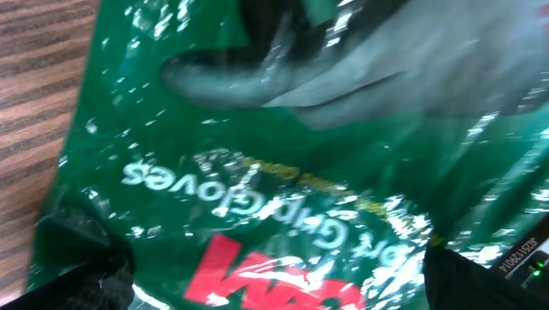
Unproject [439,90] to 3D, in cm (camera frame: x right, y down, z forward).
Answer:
(6.0, -2.3, 11.2)

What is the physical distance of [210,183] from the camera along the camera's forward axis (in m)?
0.09

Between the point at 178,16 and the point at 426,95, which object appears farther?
the point at 426,95

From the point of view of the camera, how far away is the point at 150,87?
8.0 centimetres

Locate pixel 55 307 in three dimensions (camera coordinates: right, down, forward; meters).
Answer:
(-0.046, 0.032, 0.067)

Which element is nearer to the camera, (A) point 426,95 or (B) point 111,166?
(B) point 111,166

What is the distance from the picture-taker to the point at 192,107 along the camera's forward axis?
8.5cm

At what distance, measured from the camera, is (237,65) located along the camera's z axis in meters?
0.09

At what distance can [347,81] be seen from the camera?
0.318ft

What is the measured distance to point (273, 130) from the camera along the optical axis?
0.309 feet

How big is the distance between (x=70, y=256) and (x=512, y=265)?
0.29 meters

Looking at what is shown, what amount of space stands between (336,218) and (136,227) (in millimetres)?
66

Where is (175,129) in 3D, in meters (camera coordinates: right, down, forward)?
(-0.026, -0.007, 0.085)

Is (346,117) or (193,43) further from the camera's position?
(346,117)

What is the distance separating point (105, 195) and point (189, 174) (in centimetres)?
2.2

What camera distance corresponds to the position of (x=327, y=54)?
0.09m

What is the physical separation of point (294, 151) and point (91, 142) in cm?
5.5

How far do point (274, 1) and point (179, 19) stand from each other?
25 millimetres

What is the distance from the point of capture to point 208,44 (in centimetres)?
8.1

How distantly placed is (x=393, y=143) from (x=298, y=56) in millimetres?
48

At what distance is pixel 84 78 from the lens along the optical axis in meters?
0.07
